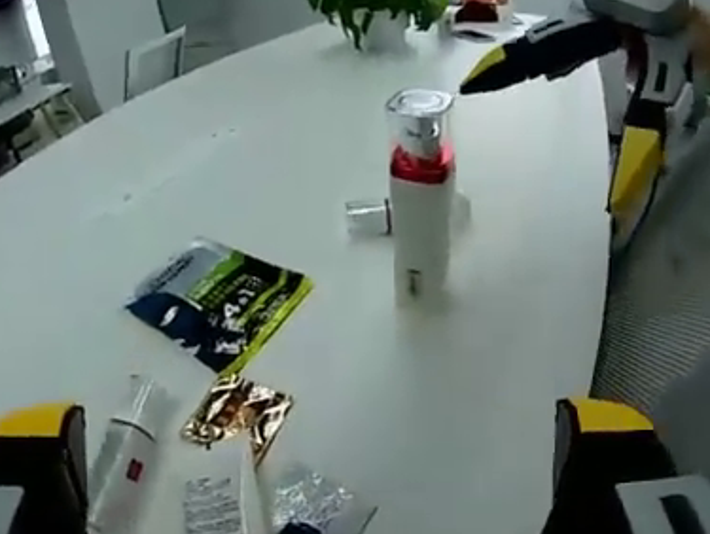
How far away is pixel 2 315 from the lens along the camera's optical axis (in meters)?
0.340

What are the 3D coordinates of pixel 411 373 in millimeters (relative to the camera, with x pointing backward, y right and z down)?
(-278, 41, 77)

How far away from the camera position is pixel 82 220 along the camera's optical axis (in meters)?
0.478

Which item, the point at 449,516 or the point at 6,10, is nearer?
the point at 449,516

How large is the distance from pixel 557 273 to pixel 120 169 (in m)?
0.670

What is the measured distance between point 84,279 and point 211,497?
314 mm

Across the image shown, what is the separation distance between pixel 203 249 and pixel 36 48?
5.731 metres

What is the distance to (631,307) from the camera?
28.0 cm

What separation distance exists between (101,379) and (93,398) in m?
0.020

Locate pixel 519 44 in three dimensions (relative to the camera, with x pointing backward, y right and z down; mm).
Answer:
(-243, 126, -158)

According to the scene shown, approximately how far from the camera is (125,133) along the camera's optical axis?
74.1 cm

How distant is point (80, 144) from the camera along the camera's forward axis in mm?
746

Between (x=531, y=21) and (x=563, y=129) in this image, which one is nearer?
(x=563, y=129)

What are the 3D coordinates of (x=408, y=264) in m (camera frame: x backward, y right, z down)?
(-0.292, 0.039, -0.002)

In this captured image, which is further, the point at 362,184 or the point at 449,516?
the point at 362,184

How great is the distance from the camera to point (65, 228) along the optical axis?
1.537 feet

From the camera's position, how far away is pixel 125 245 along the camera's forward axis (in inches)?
16.62

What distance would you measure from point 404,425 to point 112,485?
194mm

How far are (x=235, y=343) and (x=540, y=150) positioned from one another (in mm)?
458

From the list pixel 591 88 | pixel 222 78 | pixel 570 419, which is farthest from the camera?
pixel 222 78

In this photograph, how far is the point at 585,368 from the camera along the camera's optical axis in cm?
25.8

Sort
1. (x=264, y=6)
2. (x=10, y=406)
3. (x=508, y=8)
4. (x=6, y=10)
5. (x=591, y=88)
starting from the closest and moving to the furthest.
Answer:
(x=10, y=406), (x=591, y=88), (x=508, y=8), (x=264, y=6), (x=6, y=10)

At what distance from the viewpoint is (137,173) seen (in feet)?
1.869
